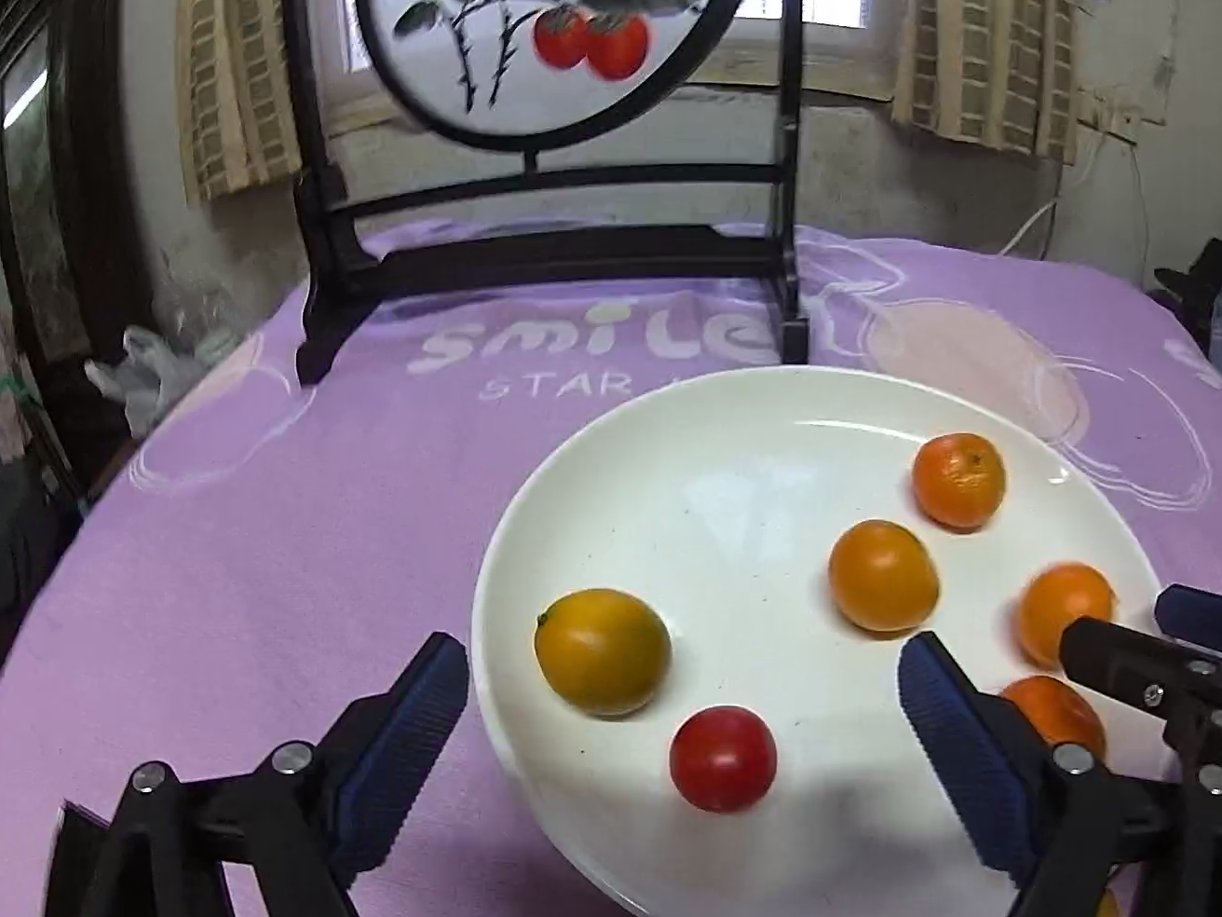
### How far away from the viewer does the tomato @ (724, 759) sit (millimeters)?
It's about 136 millimeters away.

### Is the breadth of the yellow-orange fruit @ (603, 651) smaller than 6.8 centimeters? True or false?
true

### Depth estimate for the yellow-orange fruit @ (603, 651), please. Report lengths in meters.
That's 0.154 meters.

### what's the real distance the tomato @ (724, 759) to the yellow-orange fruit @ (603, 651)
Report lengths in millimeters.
Approximately 45 millimeters.

